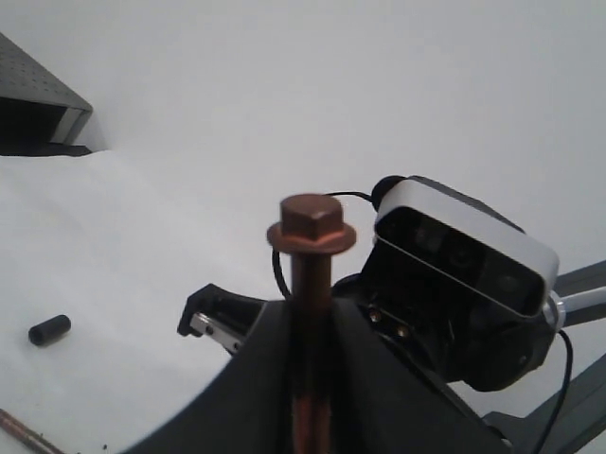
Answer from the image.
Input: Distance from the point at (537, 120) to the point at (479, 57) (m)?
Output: around 0.129 metres
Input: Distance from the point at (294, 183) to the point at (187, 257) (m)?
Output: around 0.214 metres
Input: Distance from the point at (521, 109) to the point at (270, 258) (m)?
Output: around 0.468 metres
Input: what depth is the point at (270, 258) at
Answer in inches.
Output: around 32.2 inches
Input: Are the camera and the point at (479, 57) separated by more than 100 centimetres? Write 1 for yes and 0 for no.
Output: 0
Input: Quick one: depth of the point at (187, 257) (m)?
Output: around 0.717 metres
